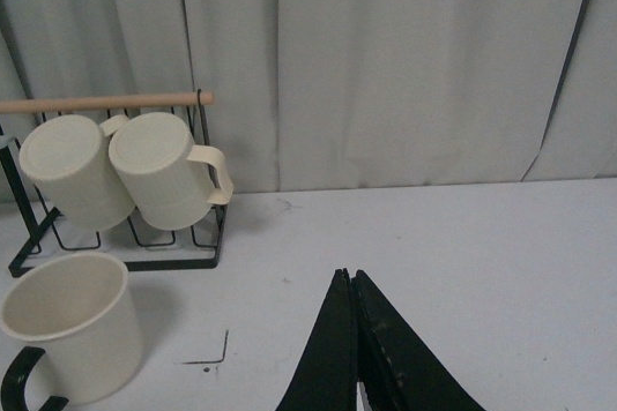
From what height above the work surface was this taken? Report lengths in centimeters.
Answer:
33.3 centimetres
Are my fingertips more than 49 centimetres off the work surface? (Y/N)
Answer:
N
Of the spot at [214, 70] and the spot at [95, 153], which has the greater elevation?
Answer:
The spot at [214, 70]
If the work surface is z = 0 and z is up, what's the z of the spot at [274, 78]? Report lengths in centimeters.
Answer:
17.6 centimetres
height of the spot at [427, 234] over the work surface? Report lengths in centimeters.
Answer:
0.0 centimetres
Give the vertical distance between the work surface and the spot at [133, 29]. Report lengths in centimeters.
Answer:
23.8 centimetres
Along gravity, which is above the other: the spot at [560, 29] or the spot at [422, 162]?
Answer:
The spot at [560, 29]
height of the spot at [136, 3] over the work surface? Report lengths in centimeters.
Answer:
26.4 centimetres
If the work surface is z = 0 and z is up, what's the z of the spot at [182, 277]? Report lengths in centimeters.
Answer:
0.0 centimetres
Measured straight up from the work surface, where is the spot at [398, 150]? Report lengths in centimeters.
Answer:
6.8 centimetres
